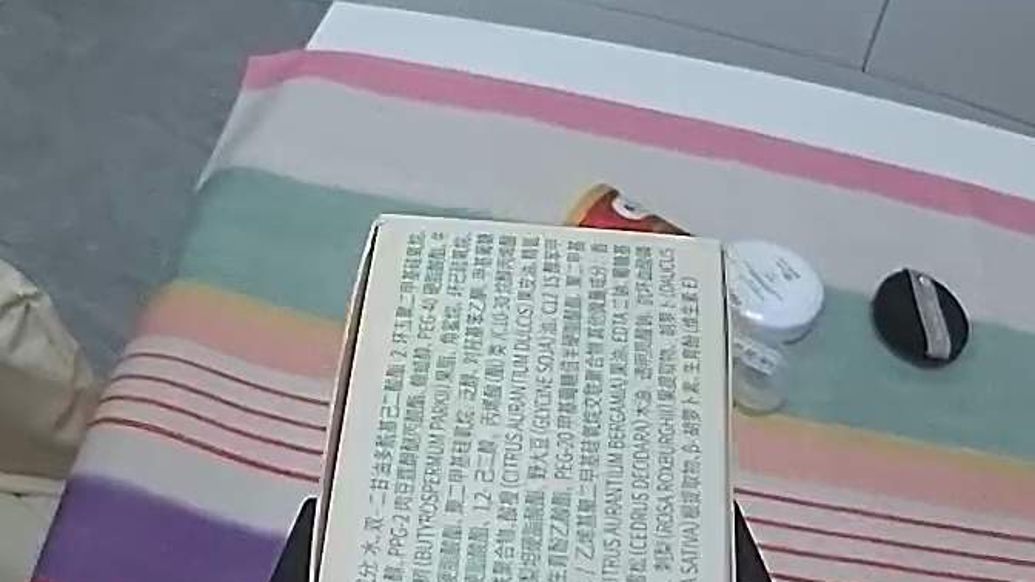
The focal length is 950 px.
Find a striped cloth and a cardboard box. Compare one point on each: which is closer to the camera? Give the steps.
Striped cloth: at (1009, 528), depth ≈ 37.8 cm
Cardboard box: at (530, 418), depth ≈ 9.8 cm
Comparison: 9.8 < 37.8
Closer to the camera: cardboard box
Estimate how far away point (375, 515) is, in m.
0.093
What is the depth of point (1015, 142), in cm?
57.0
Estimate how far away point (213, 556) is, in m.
0.344
